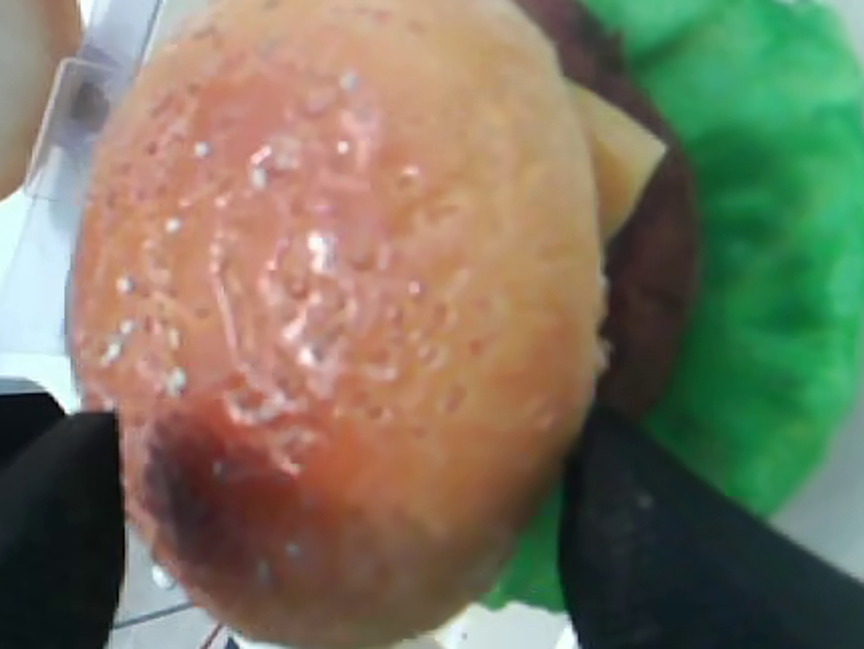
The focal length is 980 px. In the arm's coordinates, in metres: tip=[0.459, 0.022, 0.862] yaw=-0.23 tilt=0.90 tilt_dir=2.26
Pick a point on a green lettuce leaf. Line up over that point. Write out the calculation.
Green lettuce leaf: pixel (756, 79)
Where the gripper would land: (340, 473)
Error right in the image: about 0.036 m
Error up in the image: about 0.054 m
Image right, in the arm's axes = (cos(yaw), sin(yaw)) = (cos(-0.23), sin(-0.23)) = (0.974, -0.228)
Image up, in the arm's axes = (-sin(yaw), cos(yaw)) = (0.228, 0.974)
Move = error right * image right + error up * image up = 0.036 * (0.974, -0.228) + 0.054 * (0.228, 0.974) = (0.047, 0.044) m
Target = tip + move = (0.459, 0.022) + (0.047, 0.044) = (0.506, 0.066) m
Length of the move = sqrt(0.047^2 + 0.044^2) = 0.064 m
Lined up before moving (within 0.02 m)? 0.064 >= 0.02, so no
